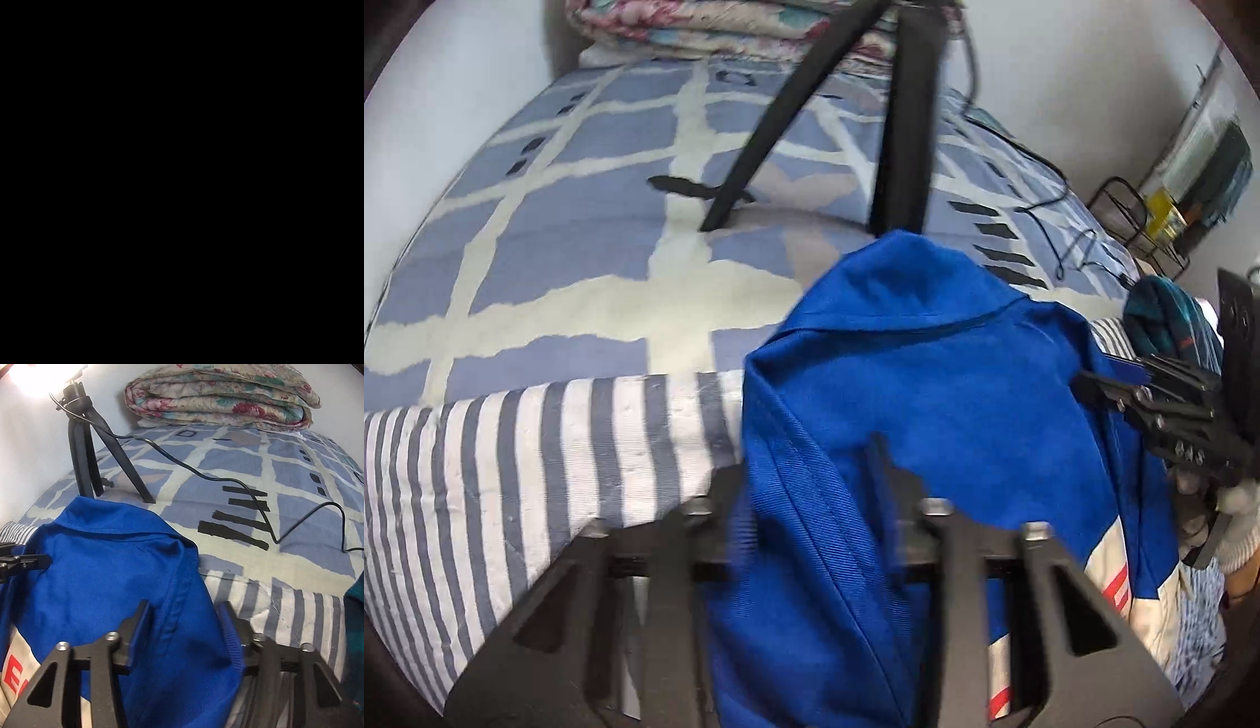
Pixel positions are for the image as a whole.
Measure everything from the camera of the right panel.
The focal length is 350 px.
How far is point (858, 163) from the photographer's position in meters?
0.252

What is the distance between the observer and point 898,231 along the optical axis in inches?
5.41

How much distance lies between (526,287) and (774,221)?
0.145 metres

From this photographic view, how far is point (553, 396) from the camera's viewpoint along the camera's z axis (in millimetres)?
103

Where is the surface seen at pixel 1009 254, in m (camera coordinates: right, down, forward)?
(0.161, -0.083, 0.240)

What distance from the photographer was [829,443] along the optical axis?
0.356ft

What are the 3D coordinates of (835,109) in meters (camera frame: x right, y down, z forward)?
(0.026, -0.285, 0.323)

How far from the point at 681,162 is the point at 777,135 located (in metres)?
0.096

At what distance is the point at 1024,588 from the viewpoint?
0.168 feet

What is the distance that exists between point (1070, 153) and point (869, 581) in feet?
6.555

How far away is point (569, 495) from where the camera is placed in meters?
0.088

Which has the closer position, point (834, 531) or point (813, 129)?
point (834, 531)

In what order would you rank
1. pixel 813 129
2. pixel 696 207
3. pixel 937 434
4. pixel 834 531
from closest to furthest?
pixel 834 531, pixel 937 434, pixel 696 207, pixel 813 129

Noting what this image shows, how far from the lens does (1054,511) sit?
0.125 m

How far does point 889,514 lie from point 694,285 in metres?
0.127

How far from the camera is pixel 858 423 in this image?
117 millimetres

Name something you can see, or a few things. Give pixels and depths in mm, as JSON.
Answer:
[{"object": "jacket", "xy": [924, 393], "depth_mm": 136}, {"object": "bed", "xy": [532, 459], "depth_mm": 89}]

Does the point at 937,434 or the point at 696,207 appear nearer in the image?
the point at 937,434
